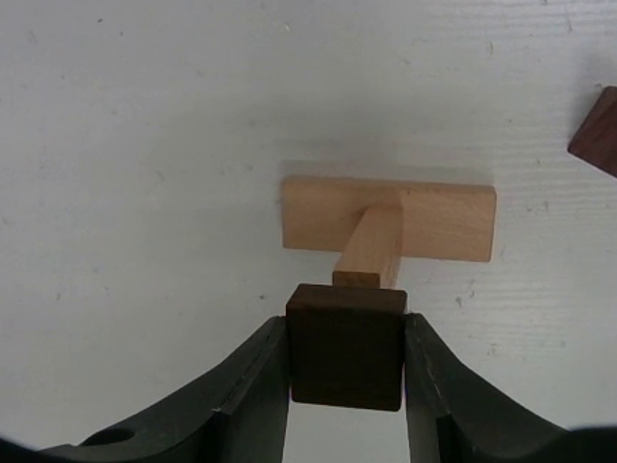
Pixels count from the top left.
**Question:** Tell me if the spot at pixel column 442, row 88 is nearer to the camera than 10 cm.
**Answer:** Nope

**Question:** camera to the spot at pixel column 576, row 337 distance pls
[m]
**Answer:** Somewhere near 0.240 m.

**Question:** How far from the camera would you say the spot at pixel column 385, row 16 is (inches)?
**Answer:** Roughly 8.7 in from the viewpoint.

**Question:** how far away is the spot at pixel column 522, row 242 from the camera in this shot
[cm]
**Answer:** 23.4 cm or so.

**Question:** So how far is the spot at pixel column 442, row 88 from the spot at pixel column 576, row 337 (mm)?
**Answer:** approx 126 mm

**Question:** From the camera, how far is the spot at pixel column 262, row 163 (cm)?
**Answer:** I'd estimate 25.2 cm.

